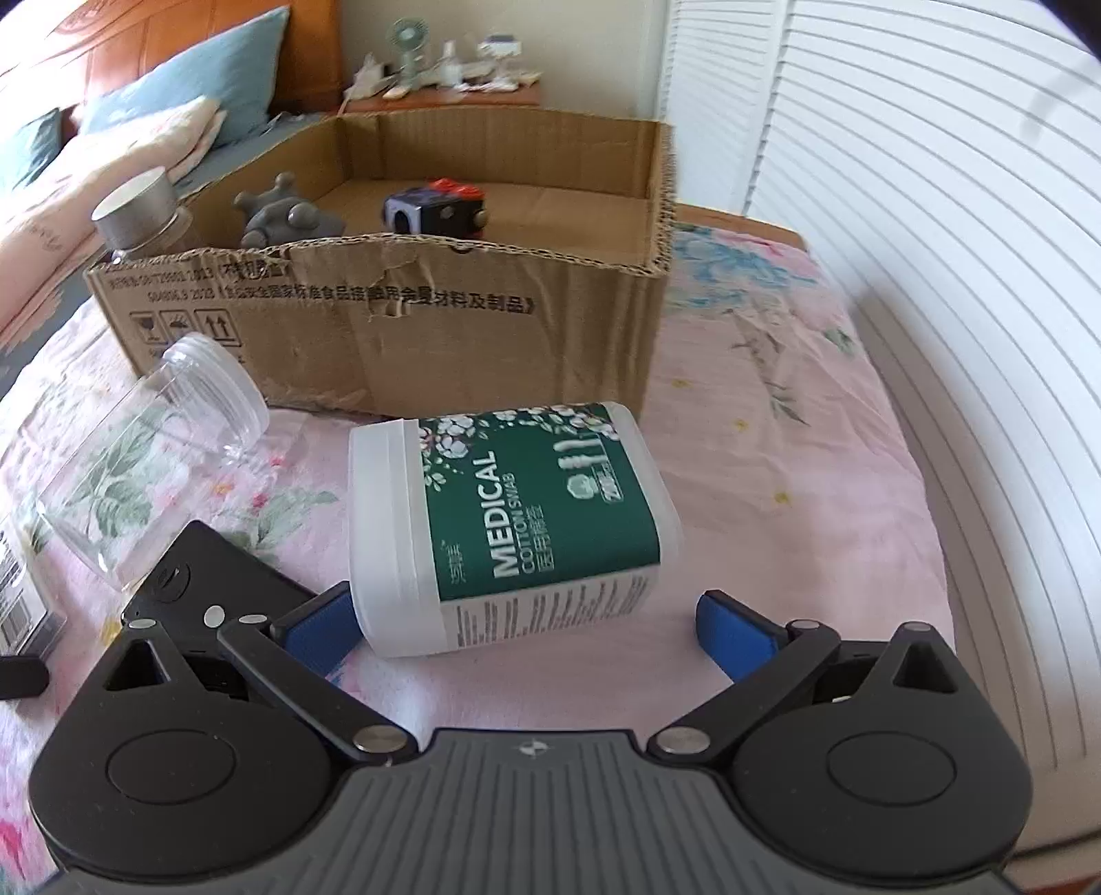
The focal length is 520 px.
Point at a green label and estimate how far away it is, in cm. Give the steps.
Position in the image: (537, 498)
Edge pixels: (428, 510), (638, 481)
Apparent size = √((638 − 428)² + (510 − 481)²) = 212 px
Physical size ≈ 5.4 cm
Distance = focal length × physical size ÷ apparent size = 520 × 5.4 ÷ 212 = 13.2 cm
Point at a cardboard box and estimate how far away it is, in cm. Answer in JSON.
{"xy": [544, 312], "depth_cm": 14.2}
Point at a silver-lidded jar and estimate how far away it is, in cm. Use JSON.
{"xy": [139, 222], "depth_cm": 14.7}
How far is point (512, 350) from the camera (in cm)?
15.5
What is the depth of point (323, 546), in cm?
16.4
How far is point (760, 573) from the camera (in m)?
0.16
